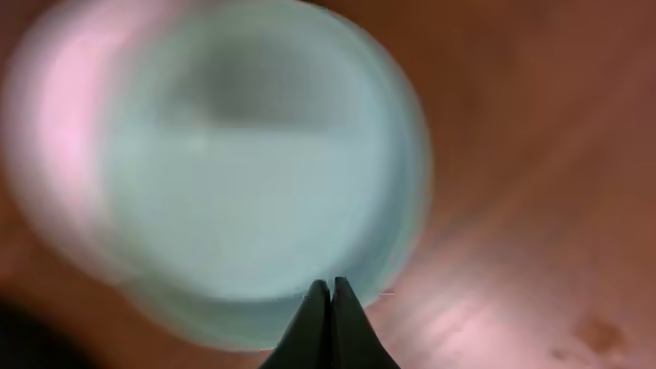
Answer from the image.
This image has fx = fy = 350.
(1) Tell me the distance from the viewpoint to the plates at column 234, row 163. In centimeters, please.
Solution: It's 21.9 centimeters away.
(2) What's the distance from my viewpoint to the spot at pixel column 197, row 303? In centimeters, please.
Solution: Roughly 22.9 centimeters from the viewpoint.
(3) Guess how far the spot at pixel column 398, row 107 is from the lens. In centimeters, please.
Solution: Depth: 21.6 centimeters.
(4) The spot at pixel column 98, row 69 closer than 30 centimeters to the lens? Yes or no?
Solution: yes
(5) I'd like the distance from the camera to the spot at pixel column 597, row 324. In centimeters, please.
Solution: Roughly 23.4 centimeters from the viewpoint.
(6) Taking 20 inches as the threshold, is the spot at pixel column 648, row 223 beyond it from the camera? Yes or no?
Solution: no
